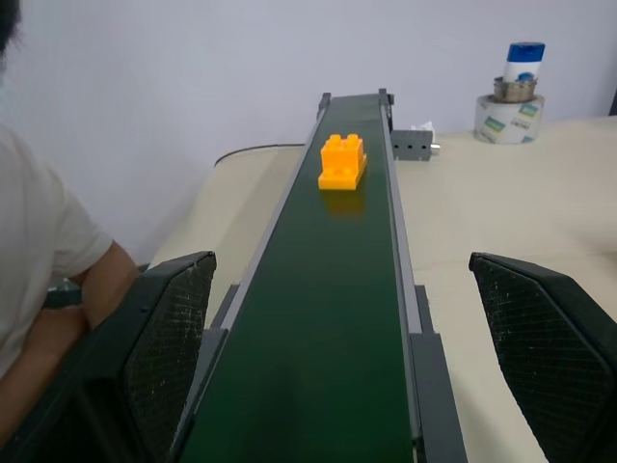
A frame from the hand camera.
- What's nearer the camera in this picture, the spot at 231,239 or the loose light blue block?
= not in the image
- Which is farther away in this picture, the spot at 282,154 or the spot at 576,334?
= spot at 282,154
- Estimate, in the real 3D scene, the distance from the spot at 92,319 to the spot at 35,347. Report lengths in cm.
= 7.9
- Find the block. Give the pixel, then the depth in cm.
= 341,162, 29.6 cm
